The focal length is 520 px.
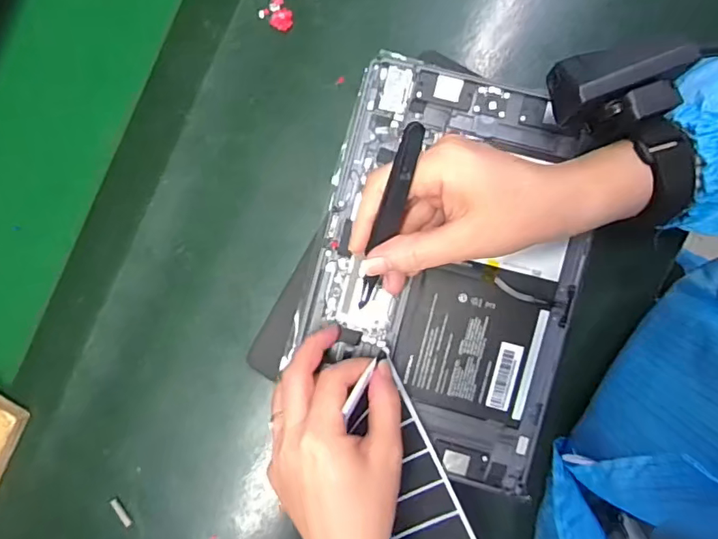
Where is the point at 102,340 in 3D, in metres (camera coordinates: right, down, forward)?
(-0.190, 0.053, 0.383)

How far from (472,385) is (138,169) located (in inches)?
11.07

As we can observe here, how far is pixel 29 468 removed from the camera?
0.387 meters

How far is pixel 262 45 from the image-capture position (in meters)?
0.371

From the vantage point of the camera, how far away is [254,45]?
0.371 meters

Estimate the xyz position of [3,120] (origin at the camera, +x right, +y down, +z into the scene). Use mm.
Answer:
(-276, -116, 402)

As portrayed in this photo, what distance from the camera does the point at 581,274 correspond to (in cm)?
33.1

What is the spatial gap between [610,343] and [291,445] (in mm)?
221

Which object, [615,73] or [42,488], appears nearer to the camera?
[615,73]

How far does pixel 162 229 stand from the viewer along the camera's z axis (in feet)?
1.240

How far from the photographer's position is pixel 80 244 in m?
0.385

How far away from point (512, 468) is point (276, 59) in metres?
0.324

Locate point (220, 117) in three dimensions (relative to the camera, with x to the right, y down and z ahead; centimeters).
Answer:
(-9.9, -10.8, 37.0)

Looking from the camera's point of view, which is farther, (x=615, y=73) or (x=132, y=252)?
(x=132, y=252)

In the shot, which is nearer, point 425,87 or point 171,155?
point 425,87

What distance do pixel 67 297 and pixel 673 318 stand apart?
0.409 meters

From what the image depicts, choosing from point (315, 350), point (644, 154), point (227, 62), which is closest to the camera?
point (644, 154)

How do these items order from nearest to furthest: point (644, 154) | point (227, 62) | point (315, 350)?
point (644, 154), point (315, 350), point (227, 62)

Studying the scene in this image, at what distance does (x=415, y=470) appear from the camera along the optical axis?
1.109ft

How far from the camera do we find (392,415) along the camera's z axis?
0.989ft

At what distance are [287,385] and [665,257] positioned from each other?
0.265 m

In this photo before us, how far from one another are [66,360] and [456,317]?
0.943 ft

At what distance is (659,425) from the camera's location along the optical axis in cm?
26.6
